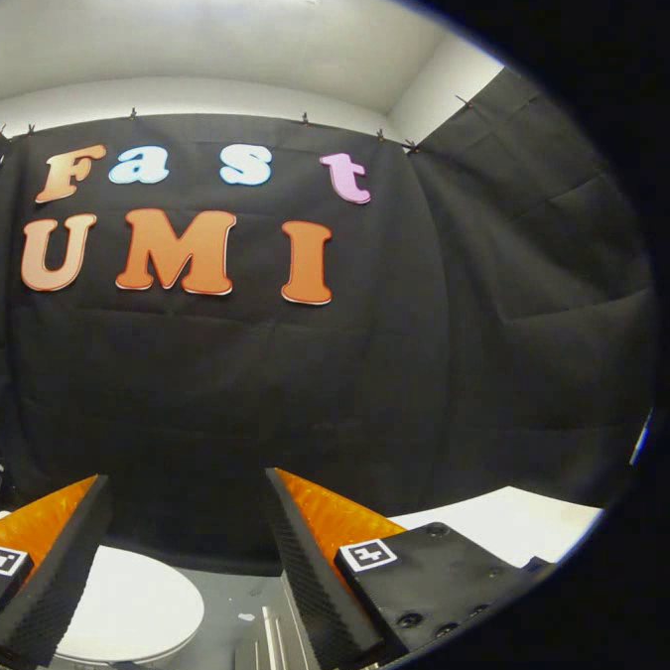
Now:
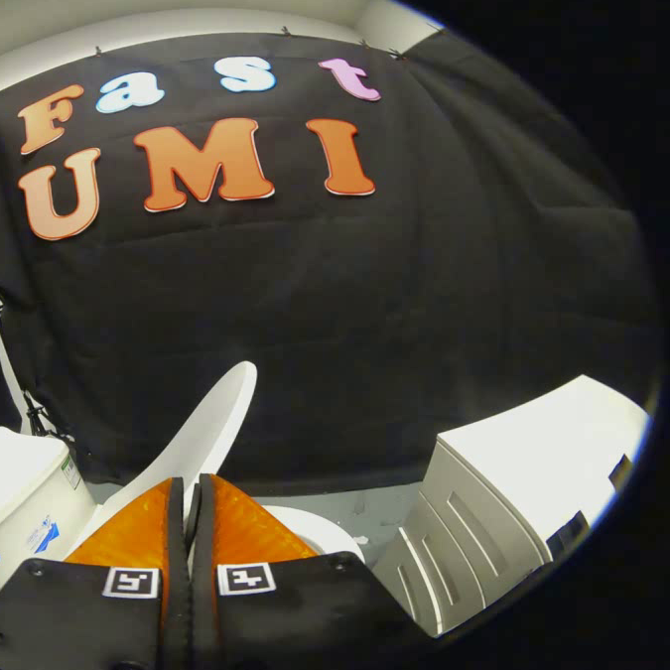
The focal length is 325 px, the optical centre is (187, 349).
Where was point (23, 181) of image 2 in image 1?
[28, 227]
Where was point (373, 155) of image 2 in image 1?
[340, 263]
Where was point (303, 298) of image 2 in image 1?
[232, 390]
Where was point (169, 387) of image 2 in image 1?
[93, 446]
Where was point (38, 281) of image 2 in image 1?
[12, 322]
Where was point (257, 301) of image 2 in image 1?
[190, 385]
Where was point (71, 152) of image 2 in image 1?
[74, 213]
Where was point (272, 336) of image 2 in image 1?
[198, 426]
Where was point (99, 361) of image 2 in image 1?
[40, 407]
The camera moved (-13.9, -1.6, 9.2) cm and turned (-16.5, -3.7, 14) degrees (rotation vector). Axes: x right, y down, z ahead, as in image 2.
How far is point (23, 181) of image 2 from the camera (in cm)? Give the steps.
In image 1: (28, 227)
Lens distortion: too large to triangulate
Depth by eye ≈ 96.2 cm
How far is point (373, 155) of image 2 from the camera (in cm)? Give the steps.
In image 1: (340, 263)
Lens distortion: too large to triangulate
Depth by eye ≈ 71.8 cm
